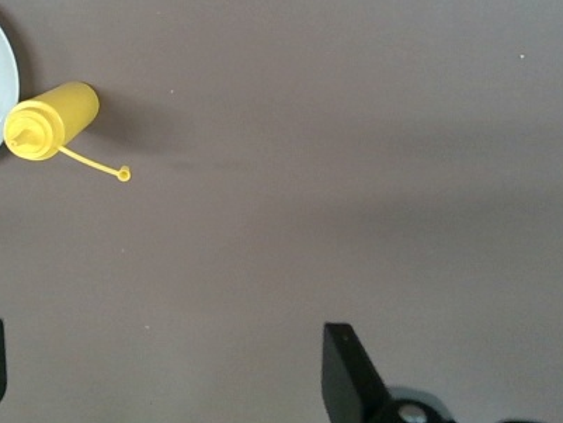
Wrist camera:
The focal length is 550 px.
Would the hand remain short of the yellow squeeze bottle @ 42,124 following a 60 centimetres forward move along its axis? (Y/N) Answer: N
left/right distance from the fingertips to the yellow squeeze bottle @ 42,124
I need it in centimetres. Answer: Around 10.6 centimetres to the left.
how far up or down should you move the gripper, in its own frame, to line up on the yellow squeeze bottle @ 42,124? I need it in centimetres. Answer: The gripper should go 4.2 centimetres up.
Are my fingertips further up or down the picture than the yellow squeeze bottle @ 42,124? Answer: The fingertips are further down in the picture.
